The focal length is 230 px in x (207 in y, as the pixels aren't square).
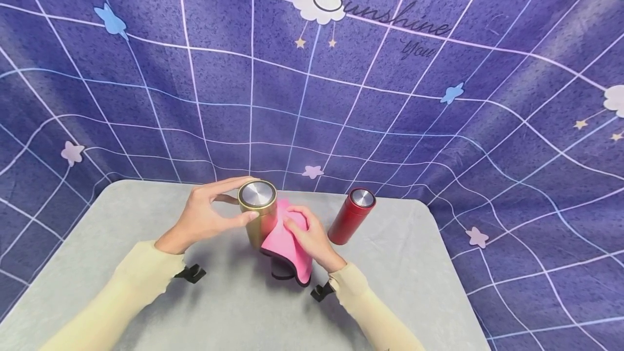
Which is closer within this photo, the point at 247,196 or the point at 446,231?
the point at 247,196

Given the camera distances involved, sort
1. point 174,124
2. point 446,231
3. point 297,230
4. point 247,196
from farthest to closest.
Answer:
point 446,231 > point 174,124 > point 297,230 > point 247,196

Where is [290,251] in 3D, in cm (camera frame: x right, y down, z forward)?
(-5.4, 16.5, 45.6)

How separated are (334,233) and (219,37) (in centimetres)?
54.1

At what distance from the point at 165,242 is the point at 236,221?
0.111 meters

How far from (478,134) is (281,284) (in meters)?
0.639

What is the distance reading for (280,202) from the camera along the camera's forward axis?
0.533 m

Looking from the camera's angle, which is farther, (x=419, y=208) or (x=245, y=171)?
(x=419, y=208)

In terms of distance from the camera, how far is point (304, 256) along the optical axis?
0.495m

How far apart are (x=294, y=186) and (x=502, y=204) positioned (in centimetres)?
55.8

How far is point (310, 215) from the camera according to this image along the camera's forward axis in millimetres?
501

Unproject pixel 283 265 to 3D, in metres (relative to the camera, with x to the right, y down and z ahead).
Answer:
(-0.068, 0.200, 0.463)

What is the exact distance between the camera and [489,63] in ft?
1.440

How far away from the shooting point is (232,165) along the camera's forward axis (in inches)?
24.80

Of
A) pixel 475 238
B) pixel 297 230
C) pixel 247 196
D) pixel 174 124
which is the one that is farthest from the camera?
pixel 475 238

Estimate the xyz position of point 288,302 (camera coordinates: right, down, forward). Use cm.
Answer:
(-6.8, 32.1, 53.0)

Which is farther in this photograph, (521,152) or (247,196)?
(521,152)

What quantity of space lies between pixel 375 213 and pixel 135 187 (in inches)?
28.47

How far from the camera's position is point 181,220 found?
359 mm

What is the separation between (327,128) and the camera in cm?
53.9

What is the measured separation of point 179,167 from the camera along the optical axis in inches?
25.58

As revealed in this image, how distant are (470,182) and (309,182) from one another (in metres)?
0.446

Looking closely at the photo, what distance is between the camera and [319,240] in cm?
44.8
